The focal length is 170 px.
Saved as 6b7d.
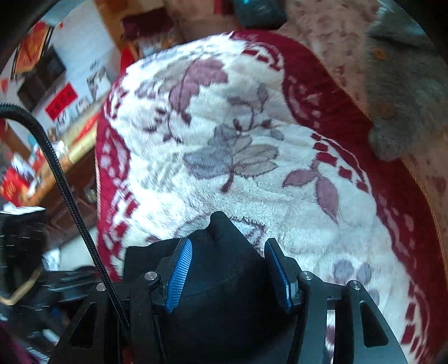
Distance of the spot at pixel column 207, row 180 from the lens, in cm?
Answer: 20.2 cm
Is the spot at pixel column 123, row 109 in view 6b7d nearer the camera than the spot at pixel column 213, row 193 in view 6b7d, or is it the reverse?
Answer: the spot at pixel column 213, row 193 in view 6b7d
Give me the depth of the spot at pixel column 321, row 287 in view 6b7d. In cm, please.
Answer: 6.2 cm
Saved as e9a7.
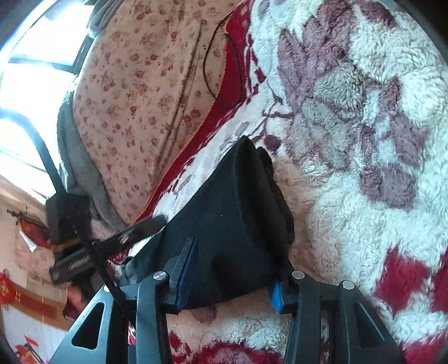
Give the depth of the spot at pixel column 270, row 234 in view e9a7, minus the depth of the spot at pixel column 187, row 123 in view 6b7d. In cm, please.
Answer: -17.0 cm
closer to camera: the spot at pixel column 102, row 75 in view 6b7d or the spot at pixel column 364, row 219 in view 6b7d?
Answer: the spot at pixel column 364, row 219 in view 6b7d
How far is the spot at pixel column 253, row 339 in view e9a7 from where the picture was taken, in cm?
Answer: 9.3 cm
